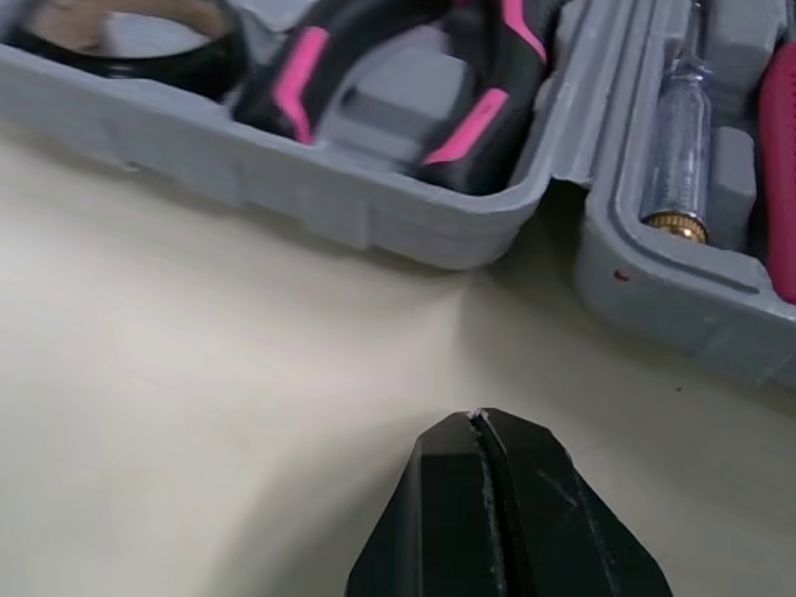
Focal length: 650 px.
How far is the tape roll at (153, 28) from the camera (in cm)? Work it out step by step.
Actual size ≈ 4.5 cm
Opposite edges: (27, 4), (243, 46)
Size in the image = √((243 - 27)² + (46 - 4)²) = 220 px
Depth = focal length × actual size / size in the image = 650 × 4.5 / 220 = 13.3 cm
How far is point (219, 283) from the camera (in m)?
0.119
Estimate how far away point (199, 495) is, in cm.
9.8
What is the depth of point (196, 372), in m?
0.109
